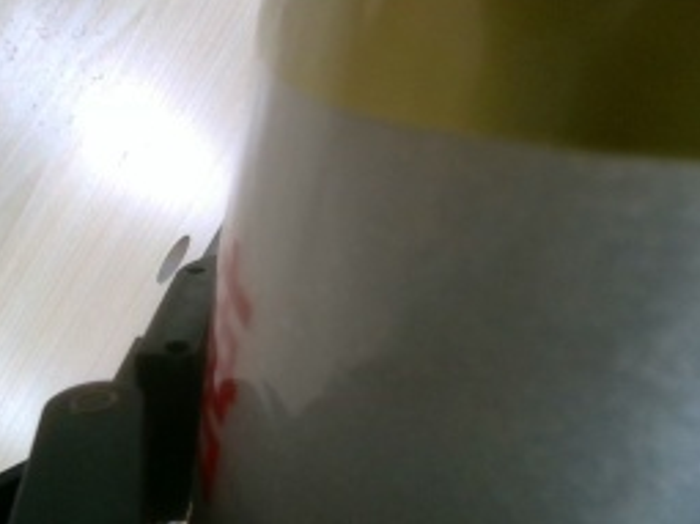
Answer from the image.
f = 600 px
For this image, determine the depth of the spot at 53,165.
0.262m

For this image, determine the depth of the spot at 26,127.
0.230m

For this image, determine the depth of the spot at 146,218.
0.391m

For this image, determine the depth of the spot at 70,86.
0.241m

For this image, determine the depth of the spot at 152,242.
0.423m

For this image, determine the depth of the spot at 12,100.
0.214m

